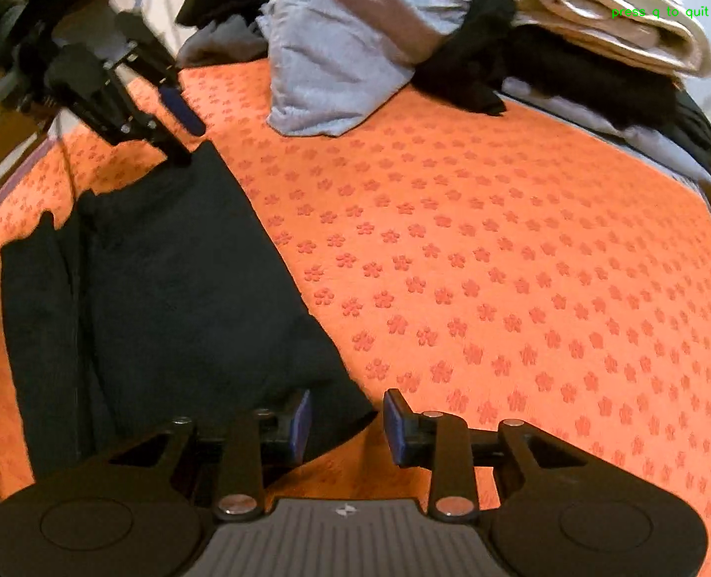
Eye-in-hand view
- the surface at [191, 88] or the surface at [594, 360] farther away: the surface at [191, 88]
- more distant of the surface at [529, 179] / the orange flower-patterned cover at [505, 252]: the surface at [529, 179]
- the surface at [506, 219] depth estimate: 25.9 centimeters
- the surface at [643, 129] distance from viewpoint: 31.2 centimeters
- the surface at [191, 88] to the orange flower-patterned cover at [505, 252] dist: 40.3 centimeters
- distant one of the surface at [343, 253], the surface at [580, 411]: the surface at [343, 253]
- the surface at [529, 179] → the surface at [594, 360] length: 16.3 centimeters
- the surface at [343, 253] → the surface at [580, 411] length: 17.6 centimeters
